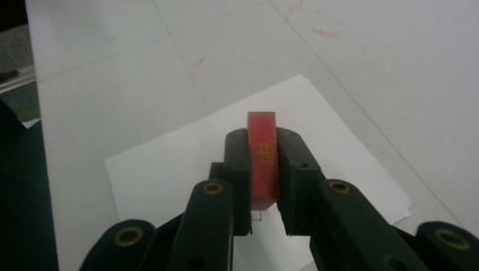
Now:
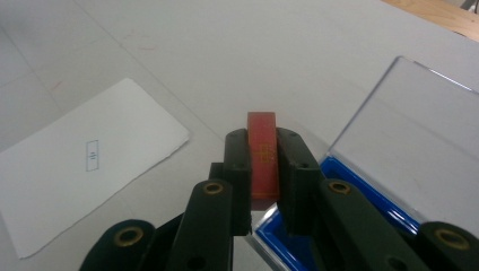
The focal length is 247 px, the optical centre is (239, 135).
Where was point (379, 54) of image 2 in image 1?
out of view
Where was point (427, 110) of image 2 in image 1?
out of view
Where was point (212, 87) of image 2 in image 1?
[435, 123]
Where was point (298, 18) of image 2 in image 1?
out of view
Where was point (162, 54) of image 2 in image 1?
[347, 47]
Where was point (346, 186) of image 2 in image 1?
on the gripper
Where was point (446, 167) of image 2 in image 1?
out of view
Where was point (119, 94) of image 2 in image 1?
[288, 98]
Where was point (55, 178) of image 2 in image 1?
hidden
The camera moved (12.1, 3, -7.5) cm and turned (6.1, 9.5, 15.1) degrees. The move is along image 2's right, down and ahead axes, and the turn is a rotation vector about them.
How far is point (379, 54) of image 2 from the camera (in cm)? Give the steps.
Same point in image 1: out of view, so can't triangulate
Depth by eye ≈ 27.5 cm
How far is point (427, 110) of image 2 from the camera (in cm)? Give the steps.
Same point in image 1: out of view, so can't triangulate
Depth by eye ≈ 23.1 cm
